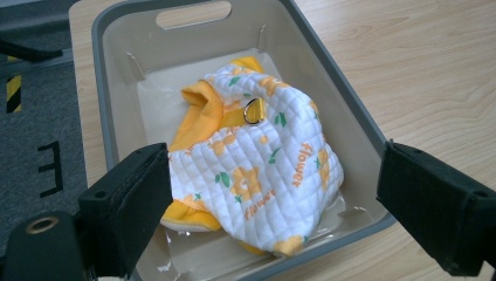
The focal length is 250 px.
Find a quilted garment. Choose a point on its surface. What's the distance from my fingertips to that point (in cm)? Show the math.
Where the fingertips would meet: at (269, 157), depth: about 11.4 cm
Quilted garment: at (259, 175), depth: about 19.7 cm
Forward = object depth - fingertip depth = 19.7 - 11.4 = 8.3 cm
Right of the fingertips: about -0.1 cm
Down from the fingertips: about 1.9 cm
Total distance = sqrt(forward^2 + right^2 + down^2) = sqrt(8.3^2 + (-0.1)^2 + 1.9^2) = 8.5 cm
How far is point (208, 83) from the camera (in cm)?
26.7
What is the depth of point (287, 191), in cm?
17.3
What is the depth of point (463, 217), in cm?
6.3
